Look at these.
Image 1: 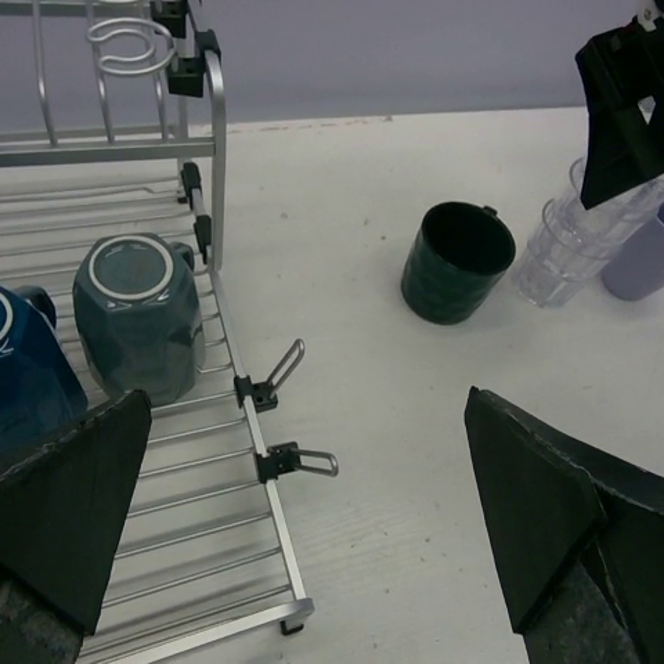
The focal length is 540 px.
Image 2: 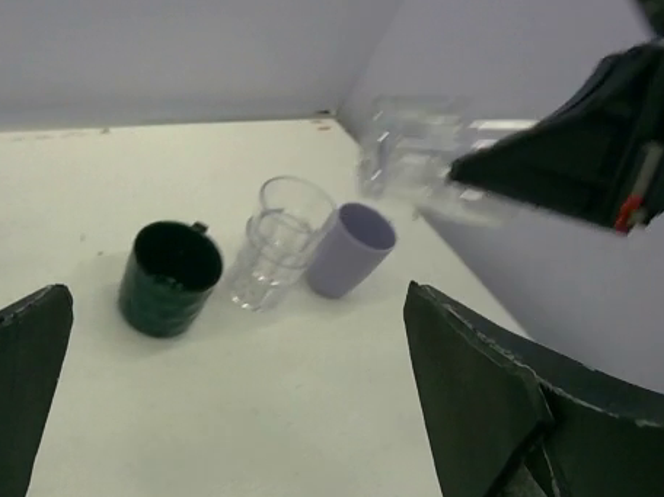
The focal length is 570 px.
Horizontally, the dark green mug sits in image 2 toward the left.
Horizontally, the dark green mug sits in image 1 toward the right.
